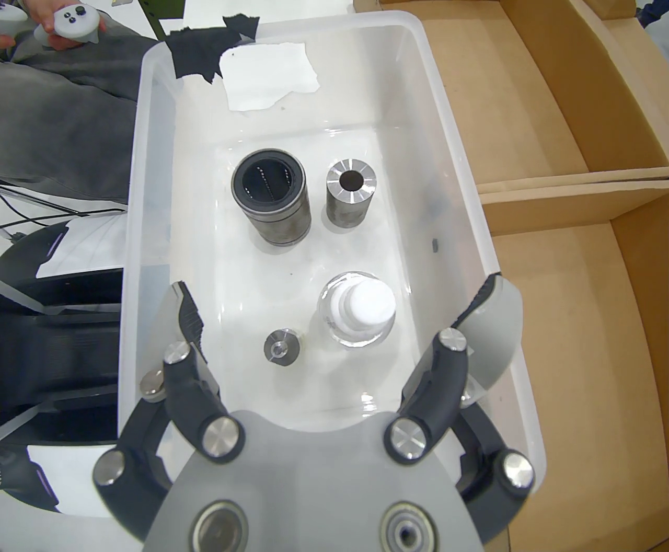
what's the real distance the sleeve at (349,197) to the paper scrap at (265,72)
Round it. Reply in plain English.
It's about 12 centimeters.
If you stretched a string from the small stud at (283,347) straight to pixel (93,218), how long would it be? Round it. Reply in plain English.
Around 58 centimeters, point to point.
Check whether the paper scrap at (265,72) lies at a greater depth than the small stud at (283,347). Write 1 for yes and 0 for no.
1
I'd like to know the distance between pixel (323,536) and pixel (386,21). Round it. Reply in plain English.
They're about 26 centimeters apart.
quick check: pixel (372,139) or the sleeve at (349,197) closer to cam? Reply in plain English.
The sleeve at (349,197) is in front.
